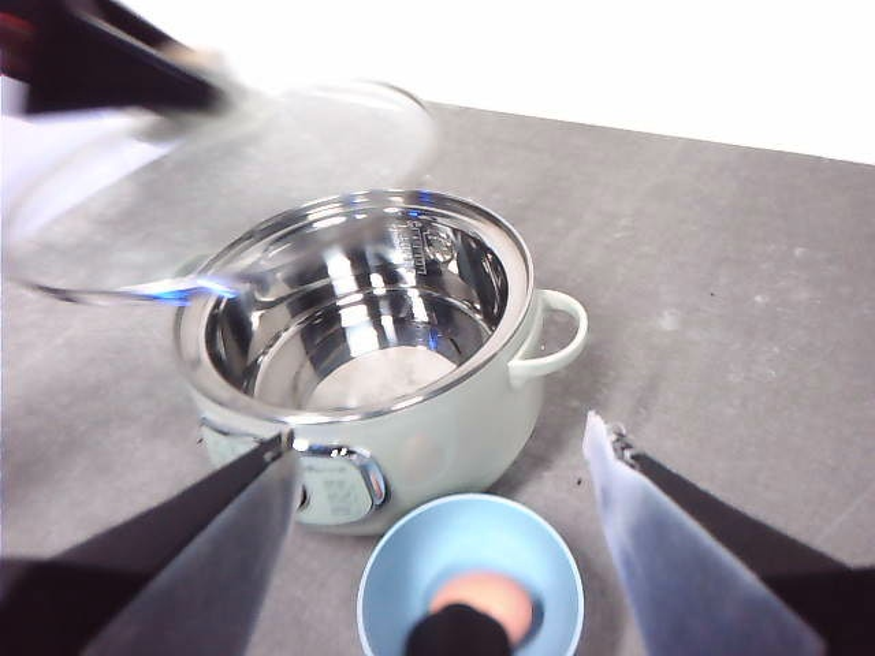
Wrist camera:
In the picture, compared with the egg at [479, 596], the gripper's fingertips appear higher.
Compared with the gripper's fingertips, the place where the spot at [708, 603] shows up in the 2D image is lower.
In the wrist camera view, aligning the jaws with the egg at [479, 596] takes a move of 0.7 in to the right and 7.7 in down.
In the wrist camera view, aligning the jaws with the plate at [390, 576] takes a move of 1.3 in to the left and 7.5 in down.
